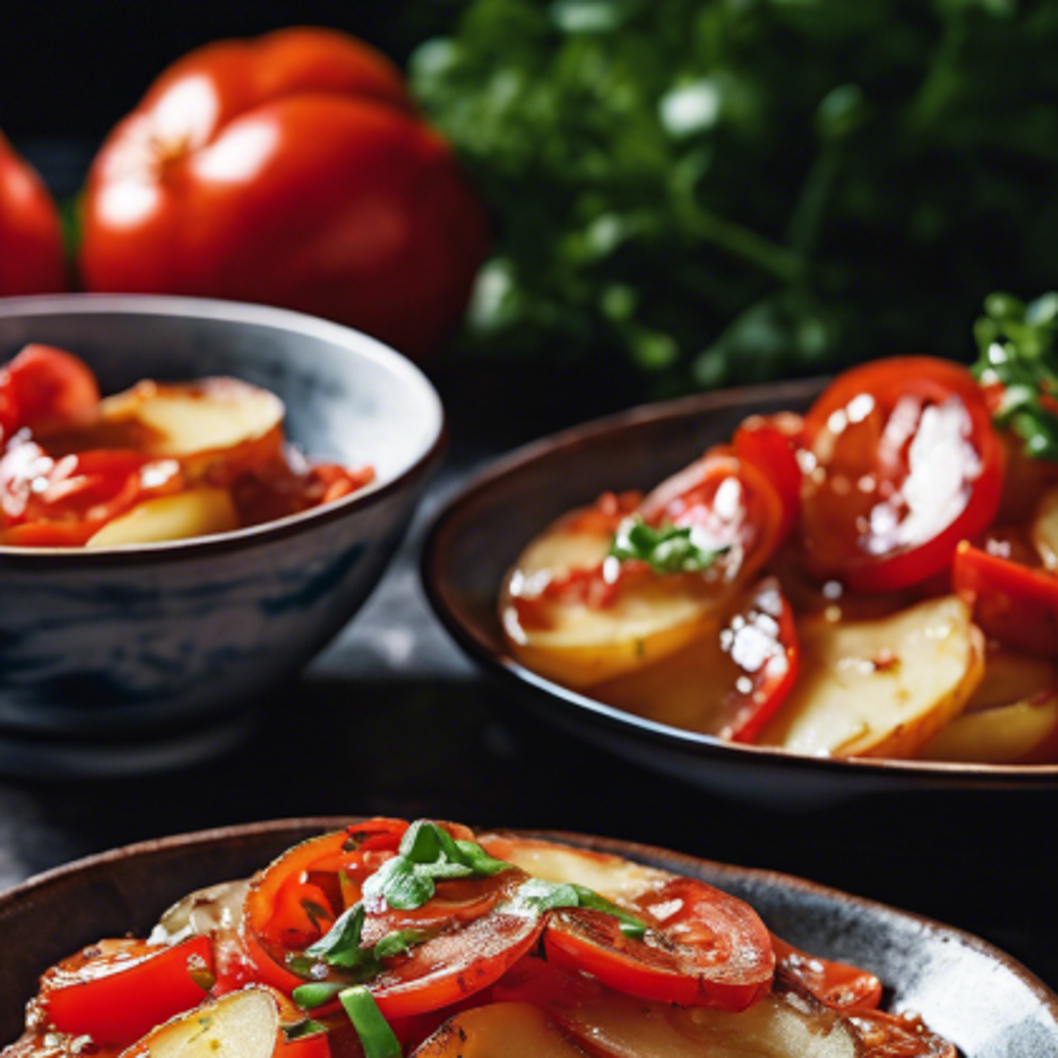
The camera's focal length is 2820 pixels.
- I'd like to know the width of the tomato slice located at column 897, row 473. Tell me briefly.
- 1.9 inches, roughly.
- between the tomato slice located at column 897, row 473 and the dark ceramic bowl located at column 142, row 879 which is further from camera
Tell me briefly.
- The tomato slice, I'd say.
